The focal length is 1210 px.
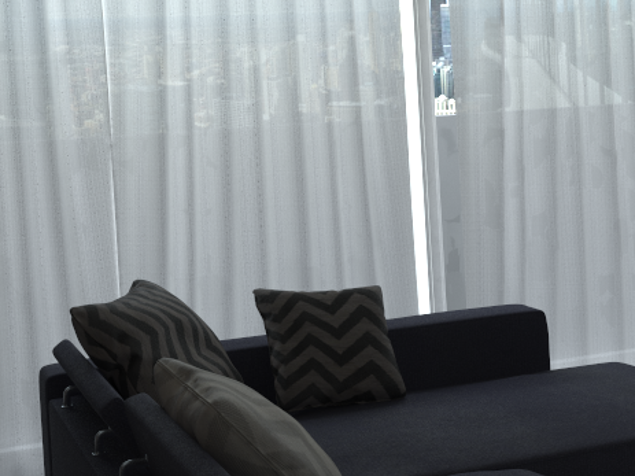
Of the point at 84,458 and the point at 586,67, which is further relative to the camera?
the point at 586,67

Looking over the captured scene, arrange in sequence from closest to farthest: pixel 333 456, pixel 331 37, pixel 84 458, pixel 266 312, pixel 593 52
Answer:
pixel 84 458
pixel 333 456
pixel 266 312
pixel 331 37
pixel 593 52

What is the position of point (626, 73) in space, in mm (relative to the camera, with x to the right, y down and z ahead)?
(1239, -659, 4782)

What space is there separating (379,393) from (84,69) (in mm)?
1505

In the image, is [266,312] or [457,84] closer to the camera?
[266,312]

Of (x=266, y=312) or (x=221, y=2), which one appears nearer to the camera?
(x=266, y=312)

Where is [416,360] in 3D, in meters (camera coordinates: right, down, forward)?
(0.32, 0.39, 3.90)

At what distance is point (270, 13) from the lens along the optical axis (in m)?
4.35

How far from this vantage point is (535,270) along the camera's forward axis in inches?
186

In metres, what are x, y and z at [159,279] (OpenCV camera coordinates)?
(-0.54, 0.14, 4.23)

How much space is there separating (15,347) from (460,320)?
58.5 inches

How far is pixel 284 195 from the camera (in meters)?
4.41

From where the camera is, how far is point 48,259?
4.14 m

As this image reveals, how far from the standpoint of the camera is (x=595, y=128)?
15.6ft

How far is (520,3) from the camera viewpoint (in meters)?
4.59

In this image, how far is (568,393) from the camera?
3.62 metres

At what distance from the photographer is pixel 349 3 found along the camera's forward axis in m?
4.36

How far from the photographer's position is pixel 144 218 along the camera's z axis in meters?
4.25

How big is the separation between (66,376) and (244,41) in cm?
141

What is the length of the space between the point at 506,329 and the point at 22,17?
1.92m

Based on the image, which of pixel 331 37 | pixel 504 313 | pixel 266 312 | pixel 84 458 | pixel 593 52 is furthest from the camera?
pixel 593 52

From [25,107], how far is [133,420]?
179 centimetres

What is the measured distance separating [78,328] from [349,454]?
2.47ft
